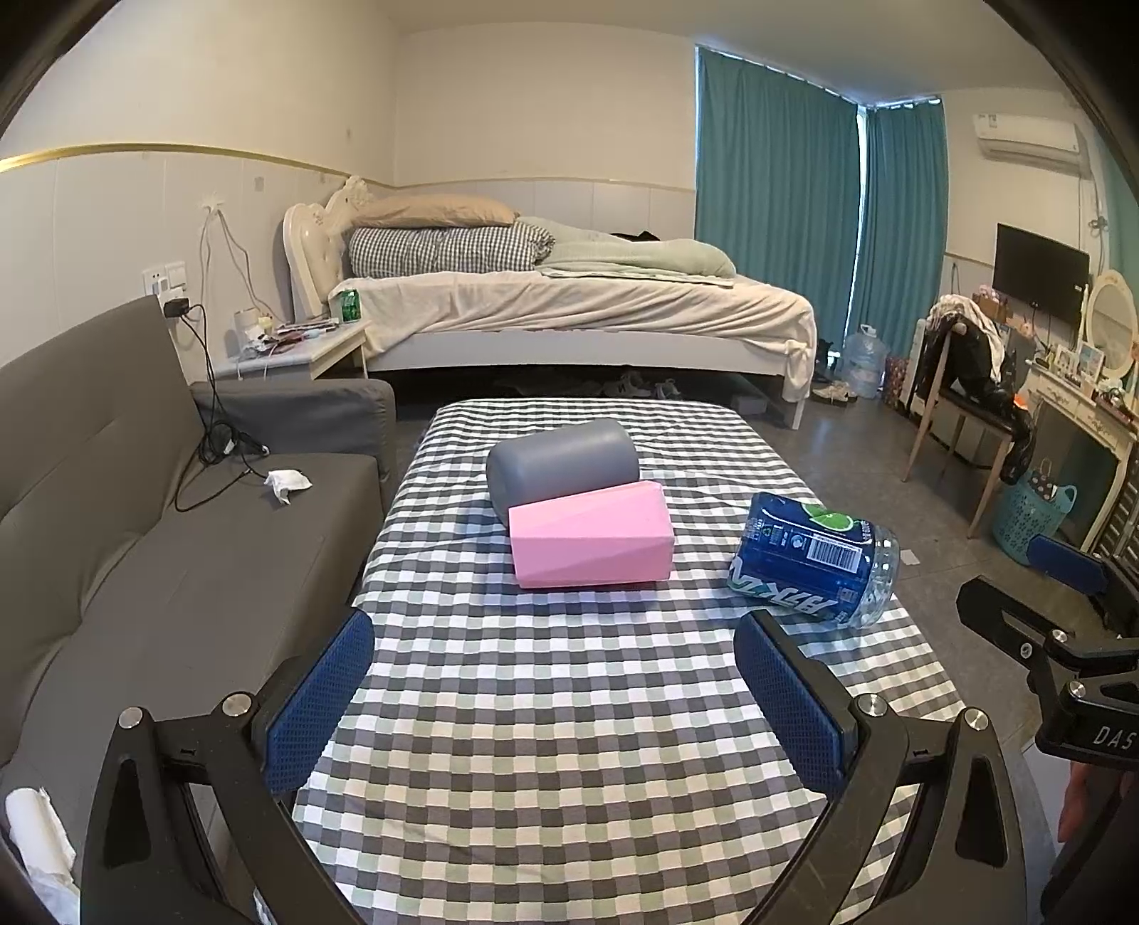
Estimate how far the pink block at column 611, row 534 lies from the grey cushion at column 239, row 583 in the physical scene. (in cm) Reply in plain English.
Straight-line distance, the grey cushion at column 239, row 583 to the pink block at column 611, row 534: 58.9 cm.
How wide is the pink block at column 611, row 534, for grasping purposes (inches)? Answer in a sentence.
For the pink block at column 611, row 534, the width is 2.2 in.
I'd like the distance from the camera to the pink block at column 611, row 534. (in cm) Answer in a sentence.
Measured from the camera, the pink block at column 611, row 534 is 25.5 cm away.
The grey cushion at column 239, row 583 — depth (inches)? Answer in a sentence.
From the lens, the grey cushion at column 239, row 583 is about 20.8 in away.
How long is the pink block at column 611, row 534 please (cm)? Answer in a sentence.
Taking its longest dimension, the pink block at column 611, row 534 measures about 9.5 cm.
